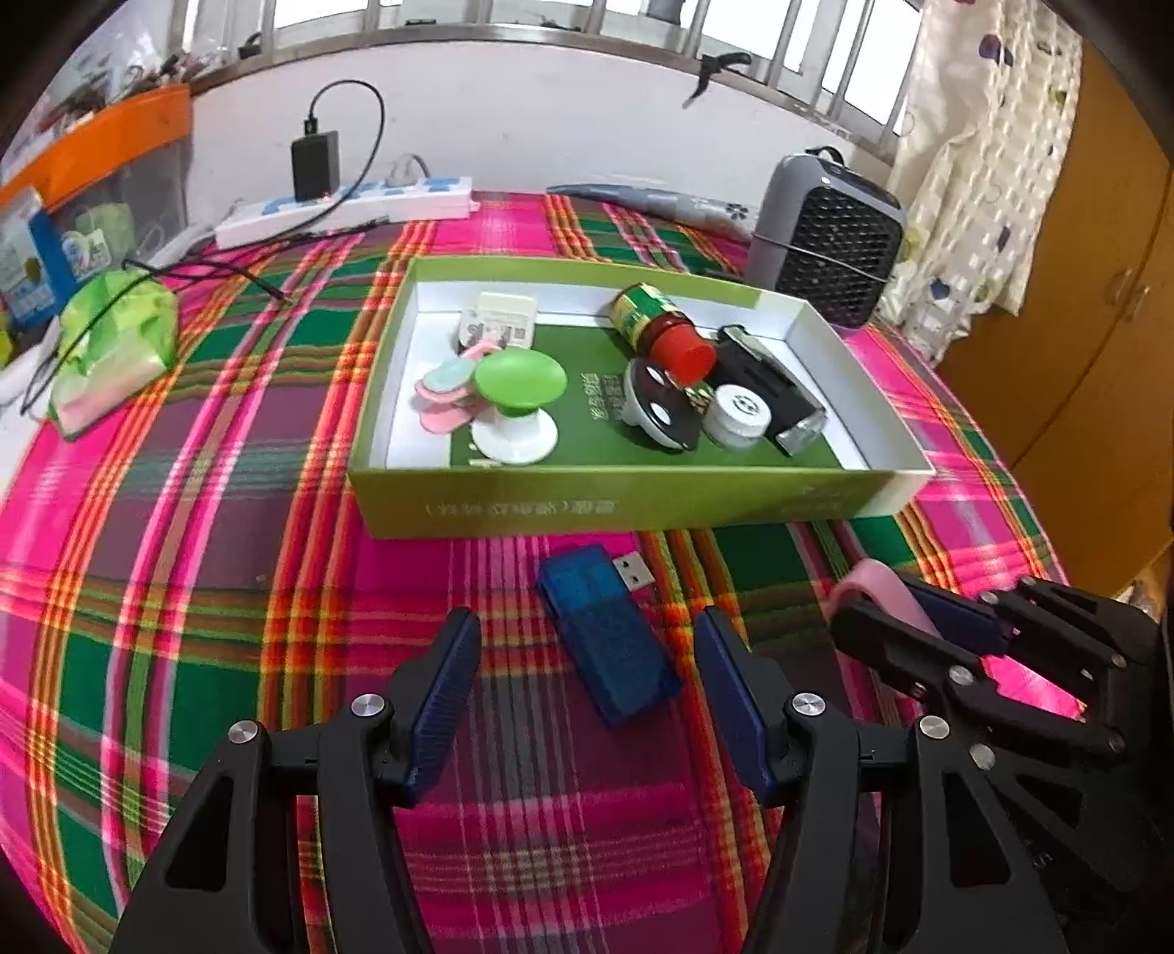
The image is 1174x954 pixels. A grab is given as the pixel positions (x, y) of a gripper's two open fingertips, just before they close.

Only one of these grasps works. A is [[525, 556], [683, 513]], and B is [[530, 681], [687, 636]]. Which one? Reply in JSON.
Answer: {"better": "B", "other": "slips"}

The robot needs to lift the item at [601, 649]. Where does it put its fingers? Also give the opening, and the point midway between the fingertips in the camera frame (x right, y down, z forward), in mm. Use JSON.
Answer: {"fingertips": [[477, 652], [710, 612]], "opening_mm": 74, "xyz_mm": [5, 40, 131]}

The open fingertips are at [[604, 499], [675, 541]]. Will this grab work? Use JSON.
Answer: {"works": false, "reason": "finger_hits_object"}

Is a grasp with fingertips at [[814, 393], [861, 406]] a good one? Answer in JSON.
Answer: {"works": true}

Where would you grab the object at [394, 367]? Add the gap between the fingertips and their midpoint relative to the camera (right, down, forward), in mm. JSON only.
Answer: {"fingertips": [[621, 300], [644, 349]], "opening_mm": 53, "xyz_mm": [26, -96, 233]}

